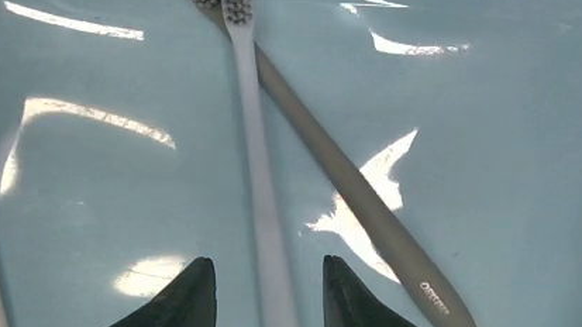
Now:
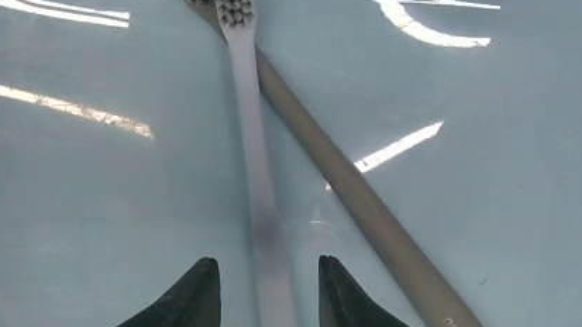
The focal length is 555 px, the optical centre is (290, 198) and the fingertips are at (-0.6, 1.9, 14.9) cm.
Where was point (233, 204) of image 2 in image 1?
[237, 191]
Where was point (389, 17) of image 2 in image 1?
[371, 22]
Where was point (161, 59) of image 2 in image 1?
[177, 57]
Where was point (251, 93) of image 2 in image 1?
[253, 86]
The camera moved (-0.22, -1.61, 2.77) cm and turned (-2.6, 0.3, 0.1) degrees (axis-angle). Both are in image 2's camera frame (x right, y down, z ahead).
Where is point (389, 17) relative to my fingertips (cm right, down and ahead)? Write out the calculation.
Match in image 1: (371, 22)
Lens distortion: small
Corrected for the turn = (371, 22) rotated by (2.6, -0.3, -0.1) degrees = (369, -6)
Disparity in y = -6 - 17 = -23 px
Pixels from centre = -6 - 198 = -204 px
Depth = (focal length * move down - pixels from centre * move ahead) / disparity = (555 * (-1.61) - (-204) * 2.77) / (-23) = (-893.55 - (-565.08)) / (-23) = -328.47 / (-23) = 14.3 cm
Right of the camera = (x - centre x) * depth / focal length = (389 - 290) * 14.3 / 555 = 2.6 cm
Down from the camera = (y - centre y) * depth / focal length = (17 - 198) * 14.3 / 555 = -4.7 cm
Offset = (right, down, depth) - fingertips = (2.6, -4.7, 14.3) - (-0.6, 1.9, 14.9) = (3.2, -6.6, -0.6) cm
Would the fingertips close on that exact spot? no
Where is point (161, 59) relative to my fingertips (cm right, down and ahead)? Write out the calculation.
Match in image 1: (177, 57)
Lens distortion: small
Corrected for the turn = (177, 57) rotated by (2.6, -0.3, -0.1) degrees = (172, 30)
Disparity in y = 30 - 59 = -29 px
Pixels from centre = 30 - 198 = -168 px
Depth = (focal length * move down - pixels from centre * move ahead) / disparity = (555 * (-1.61) - (-168) * 2.77) / (-29) = (-893.55 - (-465.36)) / (-29) = -428.19 / (-29) = 14.8 cm
Right of the camera = (x - centre x) * depth / focal length = (161 - 290) * 14.8 / 555 = -3.4 cm
Down from the camera = (y - centre y) * depth / focal length = (59 - 198) * 14.8 / 555 = -3.7 cm
Offset = (right, down, depth) - fingertips = (-3.4, -3.7, 14.8) - (-0.6, 1.9, 14.9) = (-2.8, -5.6, -0.1) cm
Would the fingertips close on that exact spot? no
